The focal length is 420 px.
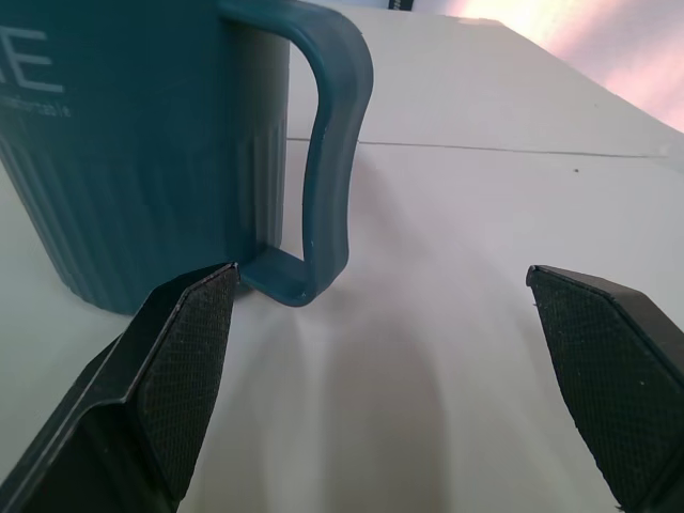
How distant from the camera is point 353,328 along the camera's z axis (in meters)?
0.141

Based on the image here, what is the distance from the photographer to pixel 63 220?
109 millimetres

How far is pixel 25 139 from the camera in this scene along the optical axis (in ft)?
0.305

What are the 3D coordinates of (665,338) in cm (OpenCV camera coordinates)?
(5.1, 1.3, 6.4)

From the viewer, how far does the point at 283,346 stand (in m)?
0.132

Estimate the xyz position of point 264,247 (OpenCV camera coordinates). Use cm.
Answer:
(-2.4, -0.3, 13.8)

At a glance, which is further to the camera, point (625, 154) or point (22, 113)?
point (625, 154)

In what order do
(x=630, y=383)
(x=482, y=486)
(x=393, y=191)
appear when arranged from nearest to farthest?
1. (x=630, y=383)
2. (x=482, y=486)
3. (x=393, y=191)

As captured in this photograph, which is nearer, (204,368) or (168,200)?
(204,368)

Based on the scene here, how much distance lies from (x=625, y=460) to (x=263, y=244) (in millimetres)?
106

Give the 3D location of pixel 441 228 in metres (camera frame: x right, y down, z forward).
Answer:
(0.048, -0.013, 0.192)

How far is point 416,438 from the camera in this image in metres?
0.114

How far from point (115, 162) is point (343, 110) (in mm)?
53

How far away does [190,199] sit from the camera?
109 millimetres

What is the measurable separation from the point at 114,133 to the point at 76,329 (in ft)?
0.227

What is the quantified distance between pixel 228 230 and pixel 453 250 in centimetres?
9.9

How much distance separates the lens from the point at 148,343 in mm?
63

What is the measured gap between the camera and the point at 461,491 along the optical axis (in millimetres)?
104

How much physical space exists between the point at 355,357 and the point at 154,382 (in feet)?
0.262

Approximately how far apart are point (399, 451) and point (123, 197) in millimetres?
96

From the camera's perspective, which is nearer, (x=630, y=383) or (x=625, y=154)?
(x=630, y=383)

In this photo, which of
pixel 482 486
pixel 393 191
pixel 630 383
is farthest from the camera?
pixel 393 191

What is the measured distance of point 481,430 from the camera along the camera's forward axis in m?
0.115
